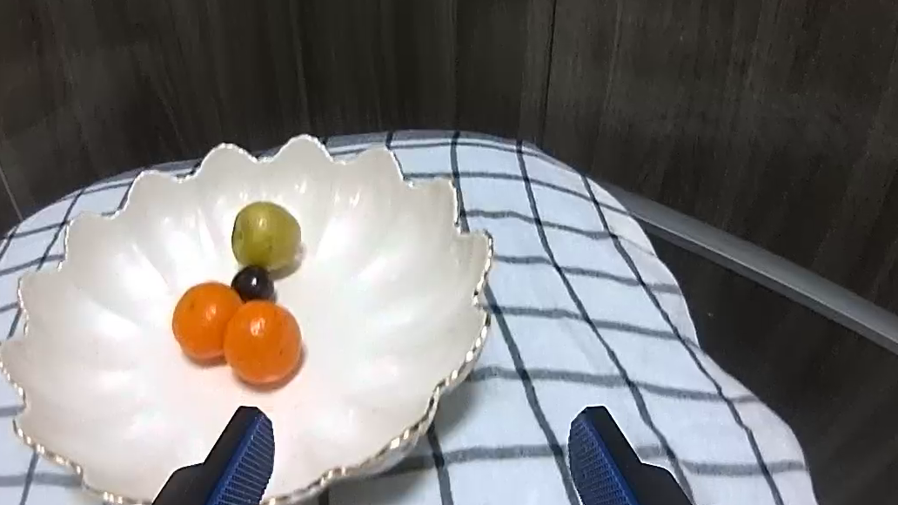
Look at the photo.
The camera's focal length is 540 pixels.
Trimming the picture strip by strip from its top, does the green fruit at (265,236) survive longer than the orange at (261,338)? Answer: No
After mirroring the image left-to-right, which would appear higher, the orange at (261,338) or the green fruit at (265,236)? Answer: The green fruit
